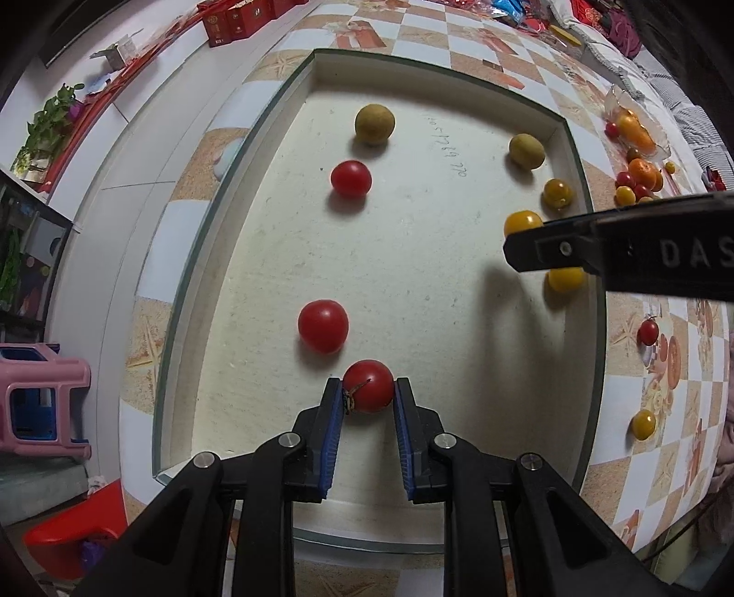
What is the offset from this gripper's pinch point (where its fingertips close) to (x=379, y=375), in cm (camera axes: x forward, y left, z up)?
(-1.6, -0.4, 0.9)

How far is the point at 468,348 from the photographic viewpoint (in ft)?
0.456

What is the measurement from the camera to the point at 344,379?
0.118 metres

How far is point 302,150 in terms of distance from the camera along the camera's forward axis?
0.513 ft

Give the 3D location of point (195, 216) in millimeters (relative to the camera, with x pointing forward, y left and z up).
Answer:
(143, 107, 59)

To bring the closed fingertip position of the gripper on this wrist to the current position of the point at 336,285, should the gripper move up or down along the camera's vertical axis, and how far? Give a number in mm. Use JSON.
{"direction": "up", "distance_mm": 49}

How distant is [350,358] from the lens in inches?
5.28

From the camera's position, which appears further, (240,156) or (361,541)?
(240,156)

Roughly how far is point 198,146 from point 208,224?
0.103 meters

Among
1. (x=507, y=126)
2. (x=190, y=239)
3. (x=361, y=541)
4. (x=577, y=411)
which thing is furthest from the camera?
(x=507, y=126)

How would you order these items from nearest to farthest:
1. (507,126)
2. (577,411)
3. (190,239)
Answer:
(577,411) < (190,239) < (507,126)

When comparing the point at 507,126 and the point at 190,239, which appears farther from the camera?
the point at 507,126

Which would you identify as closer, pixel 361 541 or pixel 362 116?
pixel 361 541

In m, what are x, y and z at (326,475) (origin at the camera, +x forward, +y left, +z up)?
(0.073, 0.013, -0.047)

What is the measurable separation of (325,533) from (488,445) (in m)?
0.093

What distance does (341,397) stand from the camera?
0.110 metres

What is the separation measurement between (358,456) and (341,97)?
238 mm

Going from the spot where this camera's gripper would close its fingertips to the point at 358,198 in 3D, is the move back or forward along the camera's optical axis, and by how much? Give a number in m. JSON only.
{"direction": "forward", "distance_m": 0.020}

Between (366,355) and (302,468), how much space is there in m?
0.070

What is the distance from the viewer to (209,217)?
0.367ft

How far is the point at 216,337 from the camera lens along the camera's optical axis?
13.2 centimetres

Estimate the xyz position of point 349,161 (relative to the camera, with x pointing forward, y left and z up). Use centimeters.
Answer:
(13.5, 1.1, 8.1)

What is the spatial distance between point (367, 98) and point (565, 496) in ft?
0.817

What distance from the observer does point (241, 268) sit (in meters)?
0.140

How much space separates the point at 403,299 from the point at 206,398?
4.55 inches

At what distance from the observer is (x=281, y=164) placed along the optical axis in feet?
0.505

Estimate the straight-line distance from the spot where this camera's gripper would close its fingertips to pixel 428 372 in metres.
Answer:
0.030
